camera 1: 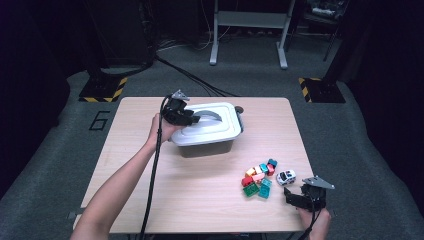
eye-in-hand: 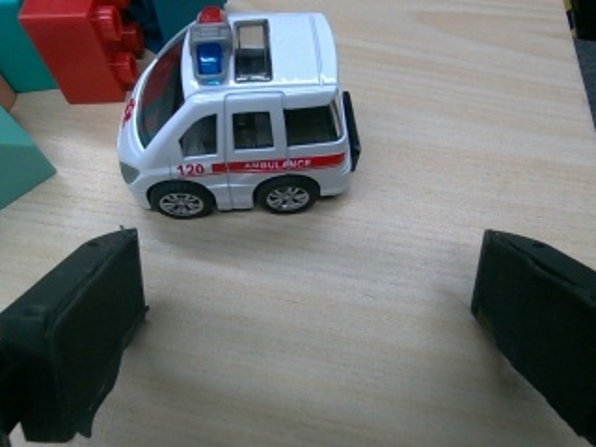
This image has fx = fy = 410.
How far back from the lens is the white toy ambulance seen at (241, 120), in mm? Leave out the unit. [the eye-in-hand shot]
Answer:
90
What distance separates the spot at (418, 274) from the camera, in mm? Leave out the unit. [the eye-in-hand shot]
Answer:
108
